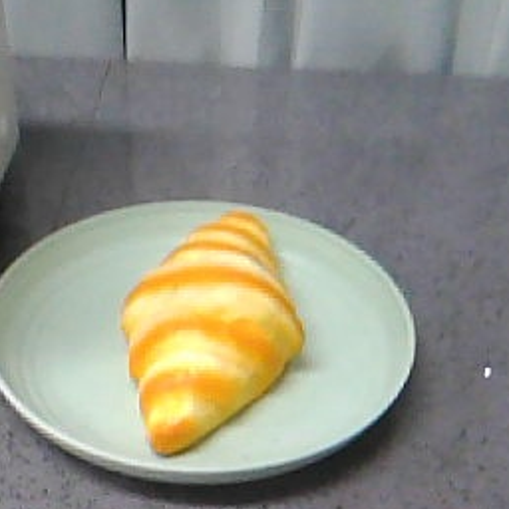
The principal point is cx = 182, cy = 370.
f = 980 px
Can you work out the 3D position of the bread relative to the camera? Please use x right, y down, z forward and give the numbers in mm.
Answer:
(13, -18, 418)
